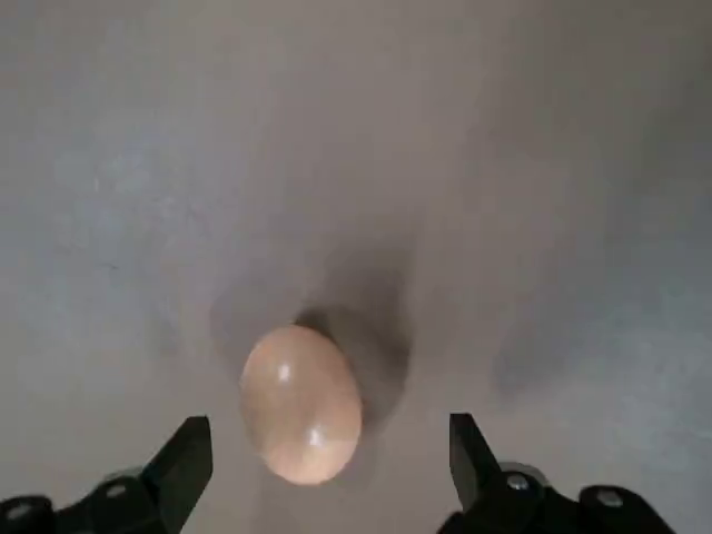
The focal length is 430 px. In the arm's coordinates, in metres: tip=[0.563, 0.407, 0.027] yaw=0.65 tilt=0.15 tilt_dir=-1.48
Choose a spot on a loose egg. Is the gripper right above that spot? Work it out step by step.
Loose egg: at (300, 403)
Going straight down, the gripper lands at: (333, 419)
Offset right in the picture ~ -0.010 m
Offset up in the picture ~ 0.011 m
Picture right, in the arm's axes = (cos(yaw), sin(yaw)) = (cos(0.65), sin(0.65)) = (0.796, 0.605)
Picture up, in the arm's axes = (-sin(yaw), cos(yaw)) = (-0.605, 0.796)
Move = offset right * picture right + offset up * picture up = -0.010 * (0.796, 0.605) + 0.011 * (-0.605, 0.796) = (-0.015, 0.003) m
New position = tip + move = (0.563, 0.407) + (-0.015, 0.003) = (0.548, 0.410) m
Distance to move = sqrt((-0.015)**2 + 0.003**2) = 0.015 m
Lined up (within 0.02 m)? 0.015 < 0.02, so yes
